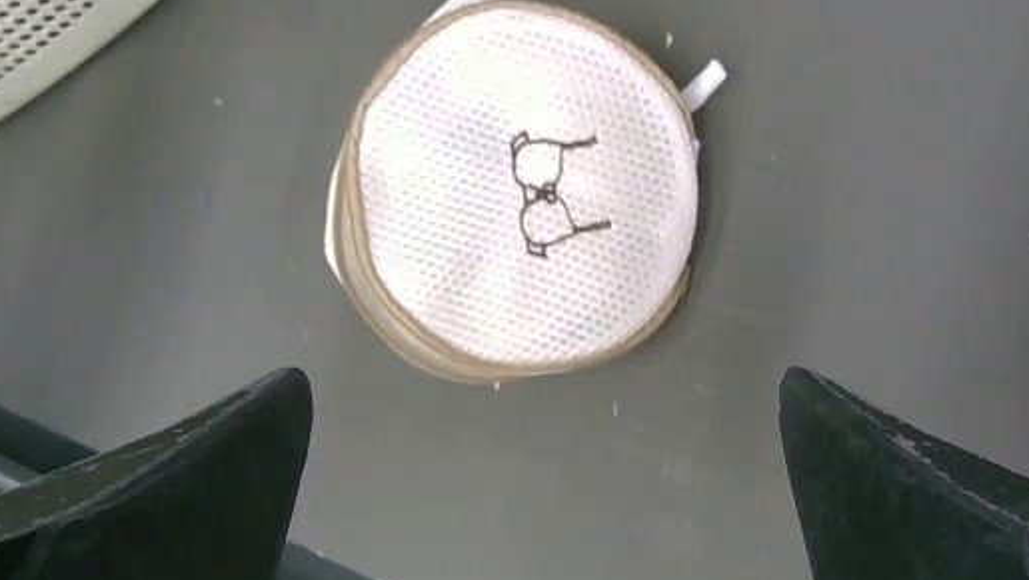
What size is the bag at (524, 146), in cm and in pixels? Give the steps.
Real span: about 16.7 cm
Edge pixels: (483, 380), (549, 6)
Span in pixels = sqrt((549 - 483)^2 + (380 - 6)^2) = 380 px
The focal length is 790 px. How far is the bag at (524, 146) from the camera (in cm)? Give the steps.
Distance from the camera = focal length * real span / span in pixels = 790 * 16.7 / 380 = 34.7 cm
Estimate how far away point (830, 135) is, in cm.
34.9
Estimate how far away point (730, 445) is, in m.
0.350
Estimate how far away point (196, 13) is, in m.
0.487
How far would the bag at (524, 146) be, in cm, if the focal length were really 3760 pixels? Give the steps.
Distance from the camera = focal length * real span / span in pixels = 3760 * 16.7 / 380 = 165.2 cm
